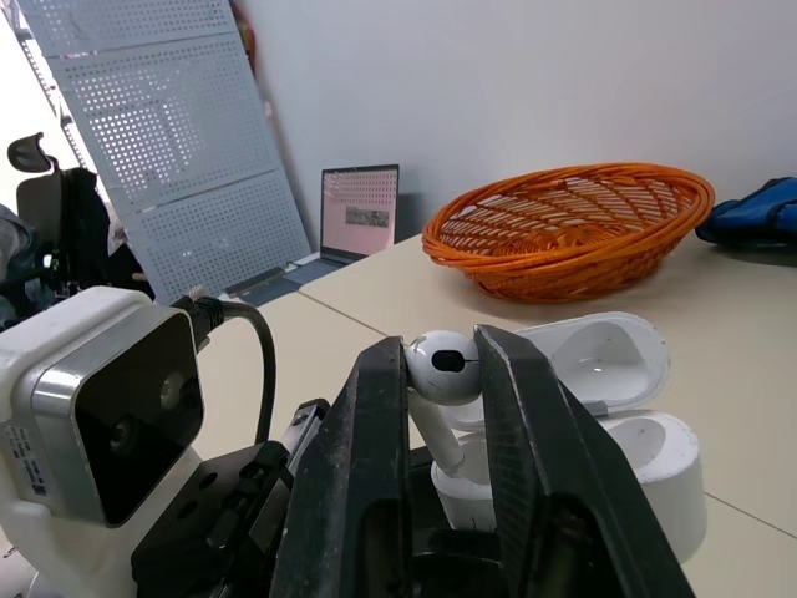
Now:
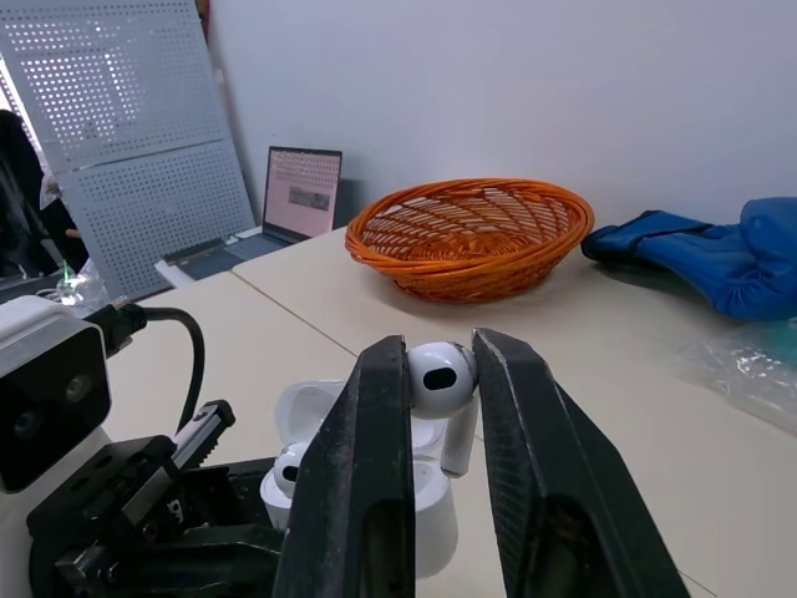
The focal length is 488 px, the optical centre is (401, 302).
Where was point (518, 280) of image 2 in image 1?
[631, 270]
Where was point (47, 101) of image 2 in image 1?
[113, 155]
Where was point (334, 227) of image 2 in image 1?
[396, 241]
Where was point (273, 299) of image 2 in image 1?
[348, 315]
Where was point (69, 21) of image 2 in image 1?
[128, 72]
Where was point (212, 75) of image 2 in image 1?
[261, 108]
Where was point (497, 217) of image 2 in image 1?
[584, 208]
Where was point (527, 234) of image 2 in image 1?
[623, 223]
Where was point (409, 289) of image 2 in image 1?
[499, 292]
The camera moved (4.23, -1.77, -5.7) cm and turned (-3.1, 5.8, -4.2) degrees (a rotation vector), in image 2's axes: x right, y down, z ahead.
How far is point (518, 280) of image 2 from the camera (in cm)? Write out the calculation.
Match in image 1: (631, 270)
Lens distortion: small
Without the rotation = (631, 270) rotated by (3.1, -5.8, 4.2) degrees = (577, 260)
Shift in x = 577 - 518 = 59 px
Pixels from centre = 577 - 401 = 176 px
Depth = (focal length * move right - pixels from centre * move ahead) / shift = (488 * 4.23 - 176 * (-5.7)) / 59 = (2064.24 - (-1003.2)) / 59 = 3067.44 / 59 = 52.0 cm
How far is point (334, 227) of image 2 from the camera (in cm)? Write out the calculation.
Match in image 1: (396, 241)
Lens distortion: small
Without the rotation = (396, 241) rotated by (3.1, -5.8, 4.2) degrees = (352, 212)
Shift in x = 352 - 334 = 18 px
Pixels from centre = 352 - 401 = -49 px
Depth = (focal length * move right - pixels from centre * move ahead) / shift = (488 * 4.23 - (-49) * (-5.7)) / 18 = (2064.24 - 279.3) / 18 = 1784.94 / 18 = 99.2 cm
